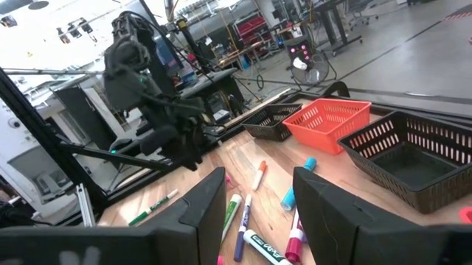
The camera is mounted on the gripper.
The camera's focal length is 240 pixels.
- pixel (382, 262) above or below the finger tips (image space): below
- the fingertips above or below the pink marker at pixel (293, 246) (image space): above
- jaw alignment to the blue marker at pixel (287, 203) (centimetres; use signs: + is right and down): [6.8, 17.6]
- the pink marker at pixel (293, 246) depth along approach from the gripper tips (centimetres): 12.8
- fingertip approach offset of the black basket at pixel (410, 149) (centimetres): 23.3
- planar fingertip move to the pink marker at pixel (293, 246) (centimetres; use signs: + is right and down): [5.9, 17.7]
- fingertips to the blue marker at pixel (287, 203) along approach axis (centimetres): 21.2
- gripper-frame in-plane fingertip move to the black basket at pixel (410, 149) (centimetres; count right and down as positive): [25.2, 9.4]
